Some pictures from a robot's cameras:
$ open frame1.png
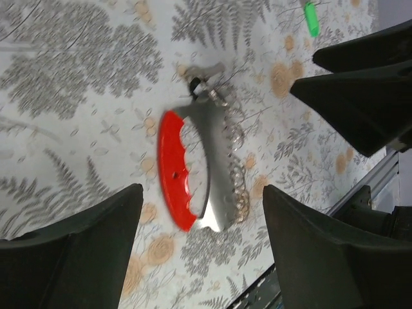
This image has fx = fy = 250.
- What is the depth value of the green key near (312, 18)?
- 35.9 centimeters
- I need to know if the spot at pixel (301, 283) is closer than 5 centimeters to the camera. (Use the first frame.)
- nope
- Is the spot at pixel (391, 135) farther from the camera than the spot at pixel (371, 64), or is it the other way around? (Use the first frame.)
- the spot at pixel (371, 64)
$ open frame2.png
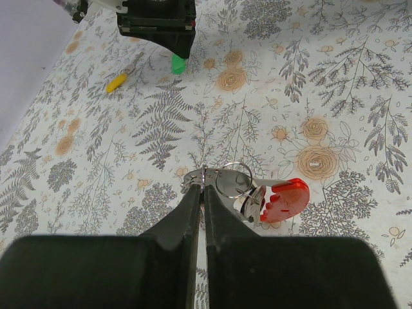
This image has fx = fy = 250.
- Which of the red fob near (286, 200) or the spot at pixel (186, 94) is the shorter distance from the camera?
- the red fob near (286, 200)
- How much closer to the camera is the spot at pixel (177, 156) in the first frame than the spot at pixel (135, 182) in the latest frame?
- 11.2 centimeters
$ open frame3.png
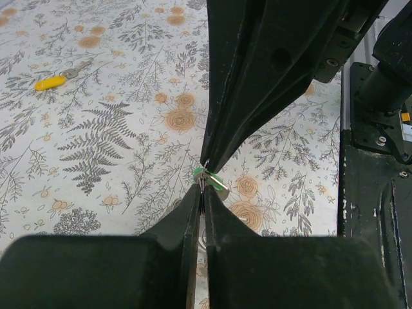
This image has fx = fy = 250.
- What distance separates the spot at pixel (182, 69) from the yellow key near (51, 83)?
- 21.2 centimeters
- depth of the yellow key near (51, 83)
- 39.7 centimeters
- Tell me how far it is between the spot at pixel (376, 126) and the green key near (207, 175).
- 33.8 centimeters
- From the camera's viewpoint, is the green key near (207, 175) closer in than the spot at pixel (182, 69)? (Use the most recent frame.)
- yep
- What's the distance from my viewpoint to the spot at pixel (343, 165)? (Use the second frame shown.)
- 25.4 centimeters
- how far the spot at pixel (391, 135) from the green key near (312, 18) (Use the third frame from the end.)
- 26.6 centimeters
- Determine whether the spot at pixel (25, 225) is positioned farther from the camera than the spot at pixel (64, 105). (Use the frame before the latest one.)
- nope
